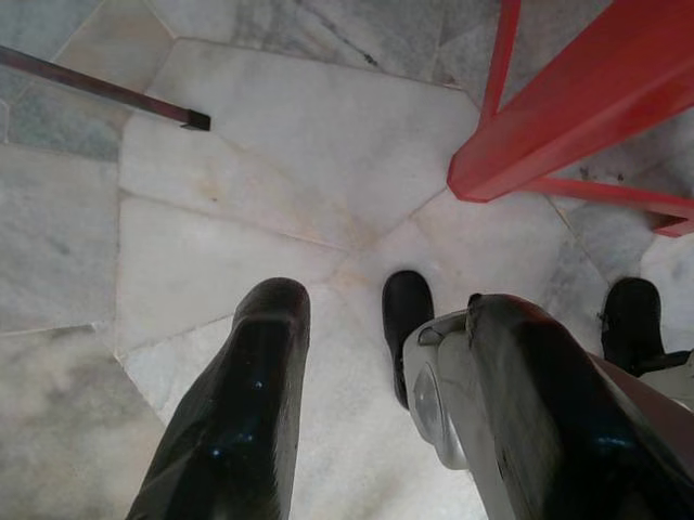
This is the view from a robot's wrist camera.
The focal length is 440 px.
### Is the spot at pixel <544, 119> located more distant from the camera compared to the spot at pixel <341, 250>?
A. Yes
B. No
B

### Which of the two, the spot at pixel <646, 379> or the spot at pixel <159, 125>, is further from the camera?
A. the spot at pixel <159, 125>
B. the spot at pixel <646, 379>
A

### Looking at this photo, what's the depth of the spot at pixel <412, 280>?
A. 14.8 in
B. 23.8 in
B

